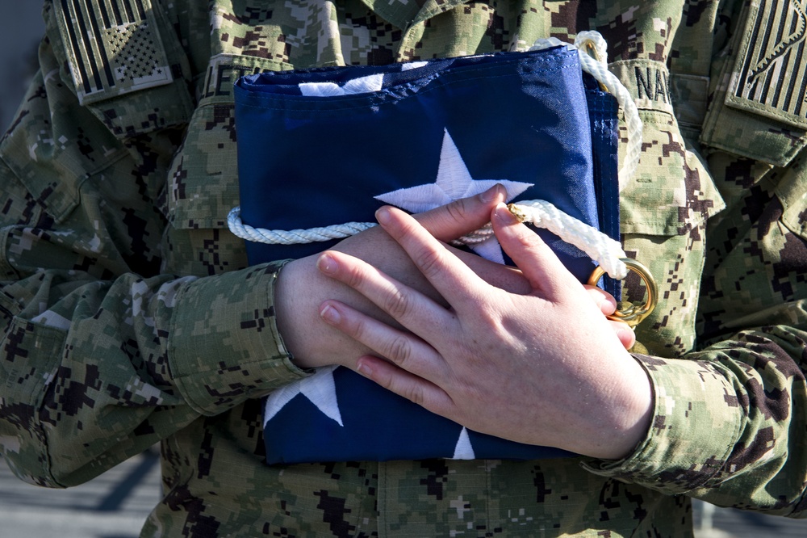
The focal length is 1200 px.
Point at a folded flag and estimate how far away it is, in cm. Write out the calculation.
Location: (412, 170)
Edges: (277, 461), (493, 54)
Apparent size = √((493 − 277)² + (461 − 54)²) = 461 px
Actual size ≈ 22.5 cm
Depth = focal length × actual size ÷ apparent size = 1200 × 22.5 ÷ 461 = 58.6 cm
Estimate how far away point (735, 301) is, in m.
0.671
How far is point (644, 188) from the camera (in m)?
0.634
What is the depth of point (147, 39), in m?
0.667
